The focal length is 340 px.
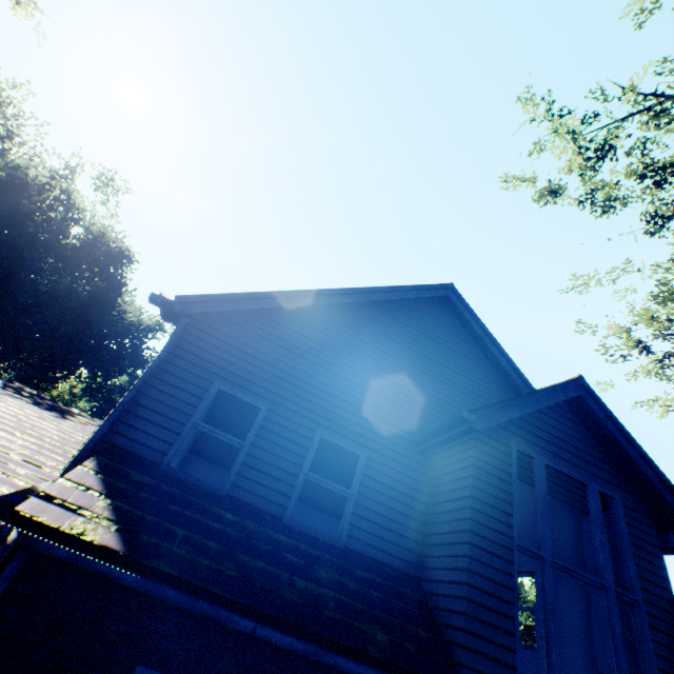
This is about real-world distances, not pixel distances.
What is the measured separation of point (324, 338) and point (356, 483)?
2.97m

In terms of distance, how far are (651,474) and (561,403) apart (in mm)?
1821

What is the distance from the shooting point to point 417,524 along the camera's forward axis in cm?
593

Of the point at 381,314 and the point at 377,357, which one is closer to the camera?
the point at 377,357

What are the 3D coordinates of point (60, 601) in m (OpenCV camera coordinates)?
(-3.22, 3.09, 3.93)

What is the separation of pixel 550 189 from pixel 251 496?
12.6m

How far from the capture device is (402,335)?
8.23m

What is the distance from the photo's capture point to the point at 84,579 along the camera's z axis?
409 cm

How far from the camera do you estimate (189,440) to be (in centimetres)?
1277

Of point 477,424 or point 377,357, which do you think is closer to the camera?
point 477,424

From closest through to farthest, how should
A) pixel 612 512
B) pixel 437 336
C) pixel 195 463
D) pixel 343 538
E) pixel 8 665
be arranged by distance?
1. pixel 8 665
2. pixel 343 538
3. pixel 612 512
4. pixel 437 336
5. pixel 195 463

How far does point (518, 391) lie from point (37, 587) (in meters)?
9.16

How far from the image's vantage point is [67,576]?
13.3 ft

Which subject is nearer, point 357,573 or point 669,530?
point 357,573

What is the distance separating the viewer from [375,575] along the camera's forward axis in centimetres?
505

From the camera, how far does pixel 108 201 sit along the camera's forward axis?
31.2 m

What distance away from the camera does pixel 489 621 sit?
4438mm

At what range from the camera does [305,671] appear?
439 cm

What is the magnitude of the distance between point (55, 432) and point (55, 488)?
3347 millimetres

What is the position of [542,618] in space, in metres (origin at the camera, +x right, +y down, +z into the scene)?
(2.92, 3.99, 4.77)

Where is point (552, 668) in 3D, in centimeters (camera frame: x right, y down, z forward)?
(283, 435, 443)

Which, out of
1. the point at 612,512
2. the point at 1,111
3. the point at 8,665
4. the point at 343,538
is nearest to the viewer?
the point at 8,665

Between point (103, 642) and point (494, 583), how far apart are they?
16.3 ft
